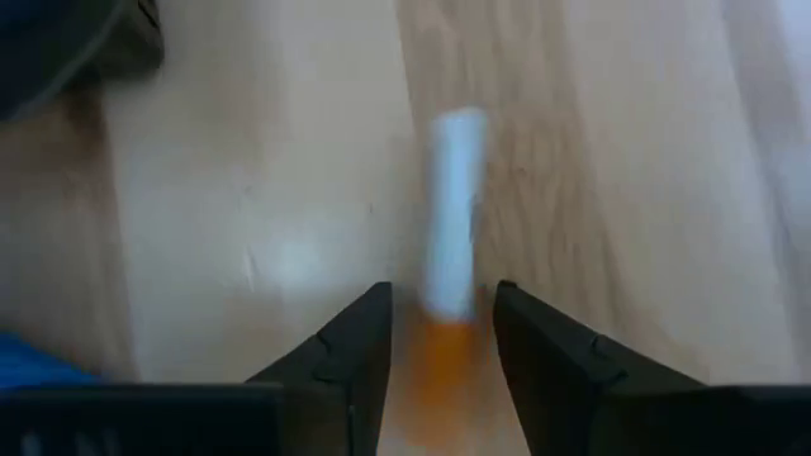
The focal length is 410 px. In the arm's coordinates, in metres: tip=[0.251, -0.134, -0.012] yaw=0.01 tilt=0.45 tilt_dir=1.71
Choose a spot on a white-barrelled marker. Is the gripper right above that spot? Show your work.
White-barrelled marker: pixel (453, 208)
Going straight down, the gripper lands at: (446, 303)
Gap right in the picture: about 0.002 m
Gap up in the picture: about 0.025 m
Picture right, in the arm's axes = (cos(yaw), sin(yaw)) = (cos(0.01), sin(0.01)) = (1.000, 0.010)
Picture up, in the arm's axes = (-sin(yaw), cos(yaw)) = (-0.010, 1.000)
Move = gap right * picture right + gap up * picture up = 0.002 * (1.000, 0.010) + 0.025 * (-0.010, 1.000) = (0.002, 0.025) m
New position = tip + move = (0.251, -0.134) + (0.002, 0.025) = (0.253, -0.109) m
Length of the move = sqrt(0.002^2 + 0.025^2) = 0.025 m
Lined up (within 0.02 m)? 0.025 >= 0.02, so no
